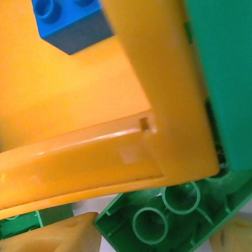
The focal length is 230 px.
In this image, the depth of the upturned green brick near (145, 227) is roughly 87mm.
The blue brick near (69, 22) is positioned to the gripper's left.
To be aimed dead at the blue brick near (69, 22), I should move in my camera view up.
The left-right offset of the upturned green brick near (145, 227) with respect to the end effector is 5mm left.
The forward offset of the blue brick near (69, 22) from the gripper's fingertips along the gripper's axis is 28mm.
